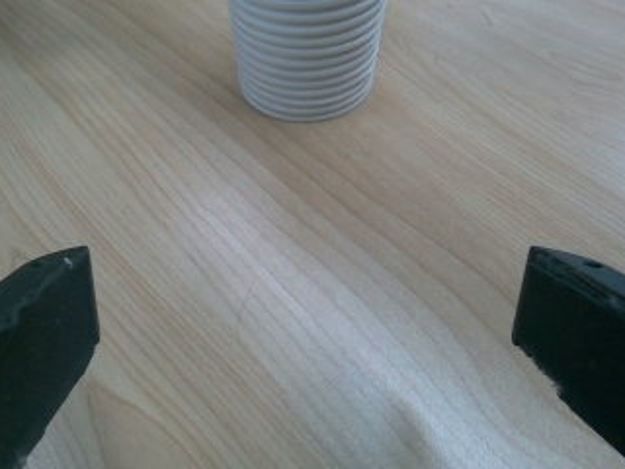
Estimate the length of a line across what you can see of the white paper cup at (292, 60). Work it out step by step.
Real size: about 6.7 cm
Edges: (237, 60), (375, 60)
Size in pixels = 375 - 237 = 138 px
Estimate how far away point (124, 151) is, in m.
0.211
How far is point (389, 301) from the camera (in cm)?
15.8
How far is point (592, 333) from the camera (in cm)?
7.1
